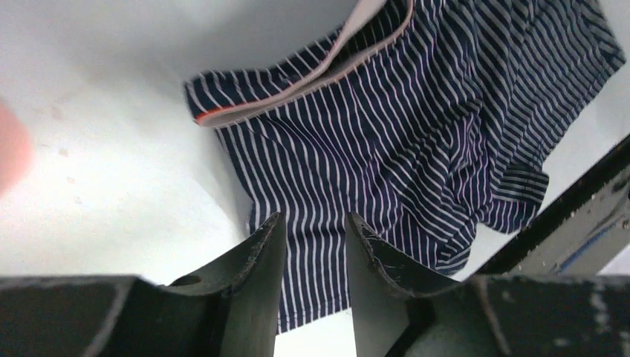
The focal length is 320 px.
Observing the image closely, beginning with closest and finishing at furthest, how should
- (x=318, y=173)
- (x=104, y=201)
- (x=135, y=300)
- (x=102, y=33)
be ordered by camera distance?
(x=135, y=300) < (x=102, y=33) < (x=104, y=201) < (x=318, y=173)

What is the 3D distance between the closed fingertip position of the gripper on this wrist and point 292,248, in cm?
8.5

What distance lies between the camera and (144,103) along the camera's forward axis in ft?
0.56

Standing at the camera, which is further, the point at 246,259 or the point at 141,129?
the point at 141,129

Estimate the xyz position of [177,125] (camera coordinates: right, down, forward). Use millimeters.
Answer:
(-79, -30, 180)

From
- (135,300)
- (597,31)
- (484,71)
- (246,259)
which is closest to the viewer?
(135,300)

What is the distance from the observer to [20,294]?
0.03m

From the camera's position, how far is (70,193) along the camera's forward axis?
17.1cm

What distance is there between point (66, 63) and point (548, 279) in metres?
0.20

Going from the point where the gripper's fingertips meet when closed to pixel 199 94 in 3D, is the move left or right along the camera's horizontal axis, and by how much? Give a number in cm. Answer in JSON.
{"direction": "left", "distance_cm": 5.7}

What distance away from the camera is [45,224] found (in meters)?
0.17

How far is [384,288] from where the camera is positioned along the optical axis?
6.5 centimetres

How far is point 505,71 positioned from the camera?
0.23m

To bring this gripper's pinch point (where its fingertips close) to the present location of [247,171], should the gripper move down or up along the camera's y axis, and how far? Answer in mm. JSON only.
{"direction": "up", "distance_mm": 24}

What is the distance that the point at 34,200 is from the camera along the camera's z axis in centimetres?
16.6

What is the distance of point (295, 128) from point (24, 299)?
0.580 feet

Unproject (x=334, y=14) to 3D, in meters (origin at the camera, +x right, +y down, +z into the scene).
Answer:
(0.011, -0.100, 0.194)

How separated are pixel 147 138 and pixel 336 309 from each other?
0.19 metres

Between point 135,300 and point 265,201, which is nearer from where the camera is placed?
point 135,300

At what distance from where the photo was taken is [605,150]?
0.34 m

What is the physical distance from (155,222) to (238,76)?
3.93 inches

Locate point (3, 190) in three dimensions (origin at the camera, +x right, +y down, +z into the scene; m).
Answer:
(-0.159, 0.006, 0.160)

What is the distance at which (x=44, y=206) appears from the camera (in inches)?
6.63

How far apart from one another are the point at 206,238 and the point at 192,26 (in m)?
0.12

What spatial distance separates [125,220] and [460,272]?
283 millimetres

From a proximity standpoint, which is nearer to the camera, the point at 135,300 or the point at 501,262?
the point at 135,300

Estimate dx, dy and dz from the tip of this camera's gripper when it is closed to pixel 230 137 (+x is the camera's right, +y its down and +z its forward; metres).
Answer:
(-0.050, -0.044, 0.042)
